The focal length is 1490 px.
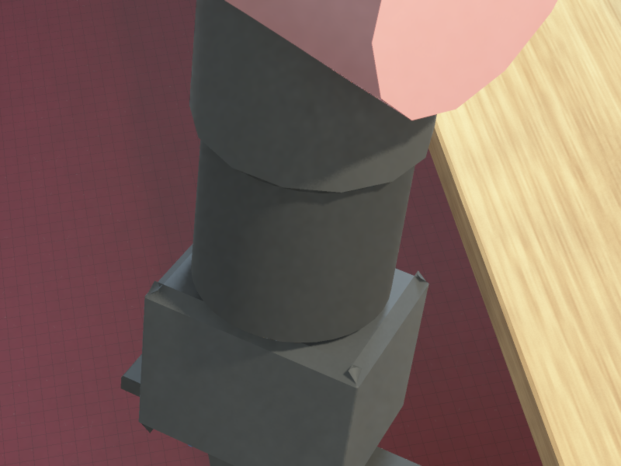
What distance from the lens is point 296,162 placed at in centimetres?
35.7

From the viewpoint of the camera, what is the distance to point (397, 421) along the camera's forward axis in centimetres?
186.9

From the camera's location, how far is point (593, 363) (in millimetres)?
794

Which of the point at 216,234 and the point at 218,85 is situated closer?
the point at 218,85

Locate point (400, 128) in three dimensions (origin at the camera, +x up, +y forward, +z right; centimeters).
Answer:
(2.5, 35.8, 2.2)

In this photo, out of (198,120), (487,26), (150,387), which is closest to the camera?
(487,26)

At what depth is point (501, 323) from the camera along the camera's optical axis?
824 mm

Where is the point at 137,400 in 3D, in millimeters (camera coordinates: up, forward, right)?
(-212, 1888, -219)

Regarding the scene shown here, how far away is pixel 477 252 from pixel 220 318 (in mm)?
461

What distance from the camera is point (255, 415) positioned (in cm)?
42.2

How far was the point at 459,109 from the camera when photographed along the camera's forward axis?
0.922m

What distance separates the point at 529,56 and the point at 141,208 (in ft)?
3.983

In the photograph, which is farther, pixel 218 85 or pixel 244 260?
pixel 244 260

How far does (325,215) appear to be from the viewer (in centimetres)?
37.1

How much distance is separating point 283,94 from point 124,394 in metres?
1.584

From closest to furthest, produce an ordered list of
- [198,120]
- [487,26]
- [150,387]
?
[487,26], [198,120], [150,387]

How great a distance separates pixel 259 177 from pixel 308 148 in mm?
16

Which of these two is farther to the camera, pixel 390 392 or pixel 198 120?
pixel 390 392

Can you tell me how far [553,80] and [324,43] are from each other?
643 millimetres

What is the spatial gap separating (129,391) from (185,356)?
5.5 centimetres

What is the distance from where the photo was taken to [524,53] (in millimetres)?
956

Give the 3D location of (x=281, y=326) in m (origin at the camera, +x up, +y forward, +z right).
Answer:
(-0.025, 0.395, -0.008)

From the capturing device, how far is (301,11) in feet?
1.029
